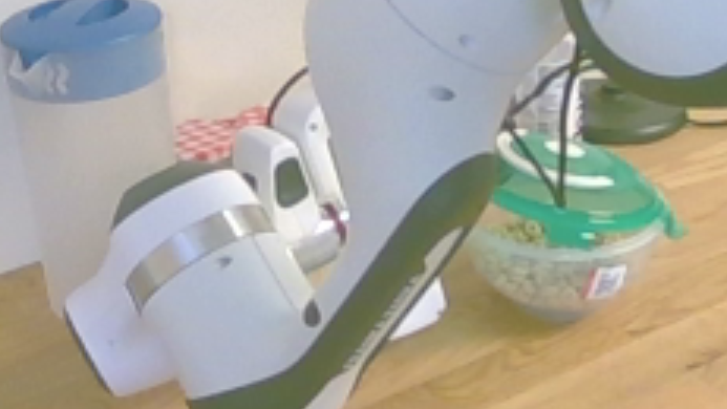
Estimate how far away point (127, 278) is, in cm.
74.3
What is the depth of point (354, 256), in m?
0.60
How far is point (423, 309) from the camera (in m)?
0.91
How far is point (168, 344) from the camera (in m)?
0.73
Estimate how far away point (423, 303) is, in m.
0.91
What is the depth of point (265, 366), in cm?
68.2
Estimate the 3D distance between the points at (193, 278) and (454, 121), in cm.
22.0
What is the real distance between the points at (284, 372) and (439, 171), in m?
0.16
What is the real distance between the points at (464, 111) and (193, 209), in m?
0.22
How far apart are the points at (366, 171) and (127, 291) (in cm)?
23.5
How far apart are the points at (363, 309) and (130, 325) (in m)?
0.20
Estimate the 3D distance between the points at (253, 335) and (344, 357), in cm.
7.1
